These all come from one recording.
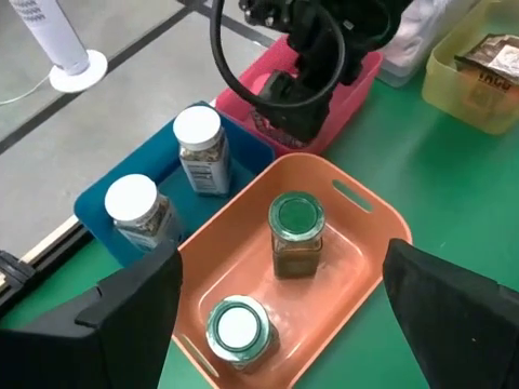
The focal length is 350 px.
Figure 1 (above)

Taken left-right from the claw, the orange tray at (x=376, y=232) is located 11.2 cm to the right.
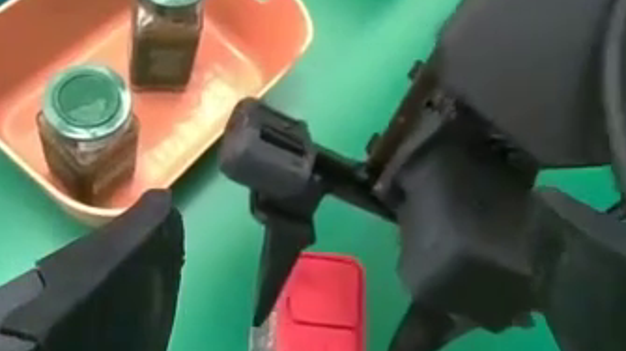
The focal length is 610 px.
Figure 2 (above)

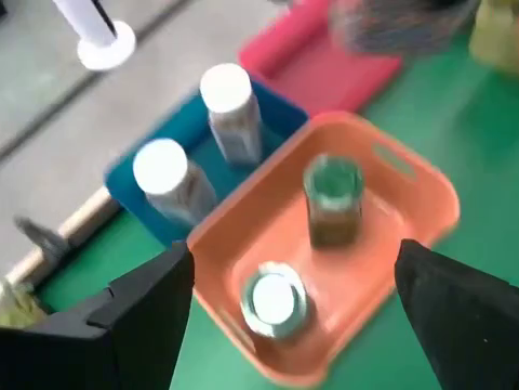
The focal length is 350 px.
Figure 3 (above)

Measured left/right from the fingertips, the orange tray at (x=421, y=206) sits 13.5 cm to the right.
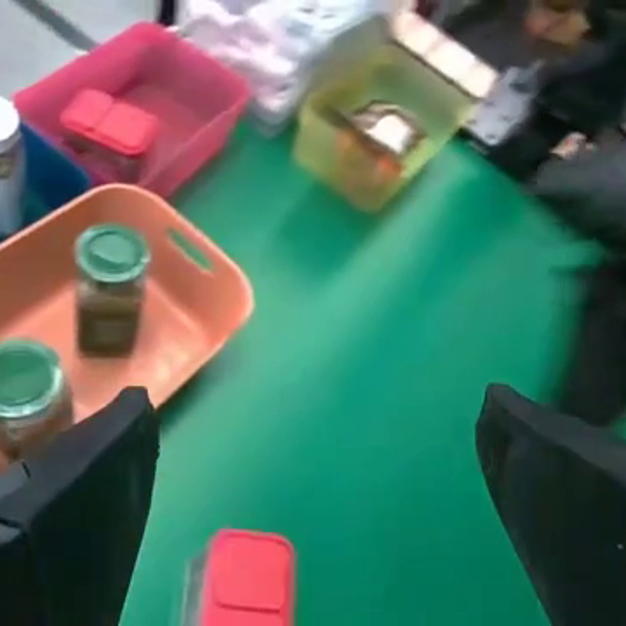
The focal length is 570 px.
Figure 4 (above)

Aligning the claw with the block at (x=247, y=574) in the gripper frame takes 2.0 cm to the left and 17.8 cm down.
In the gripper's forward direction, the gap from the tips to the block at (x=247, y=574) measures 14.1 cm.
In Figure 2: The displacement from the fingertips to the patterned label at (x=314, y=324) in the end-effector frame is 0.1 cm to the left, 15.5 cm down and 16.5 cm forward.
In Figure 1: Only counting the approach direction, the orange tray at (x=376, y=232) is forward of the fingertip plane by 21.0 cm.
